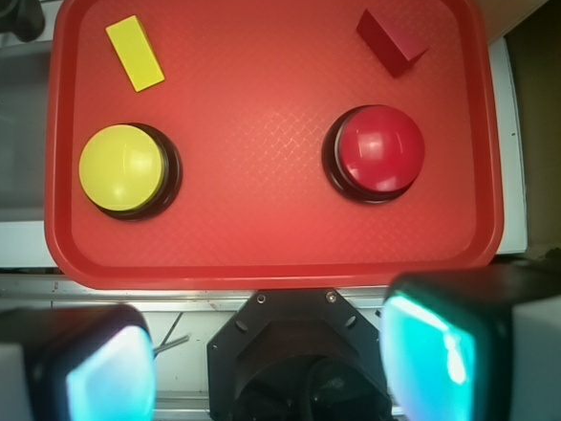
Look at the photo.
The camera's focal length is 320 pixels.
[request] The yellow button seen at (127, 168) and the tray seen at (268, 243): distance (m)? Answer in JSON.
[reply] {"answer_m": 0.133}
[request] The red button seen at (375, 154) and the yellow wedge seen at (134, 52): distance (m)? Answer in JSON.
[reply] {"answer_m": 0.238}
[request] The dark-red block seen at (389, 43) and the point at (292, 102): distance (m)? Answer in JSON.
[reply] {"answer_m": 0.100}
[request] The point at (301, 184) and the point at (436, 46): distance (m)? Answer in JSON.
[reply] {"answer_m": 0.193}
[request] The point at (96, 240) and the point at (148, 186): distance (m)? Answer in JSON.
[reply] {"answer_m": 0.080}
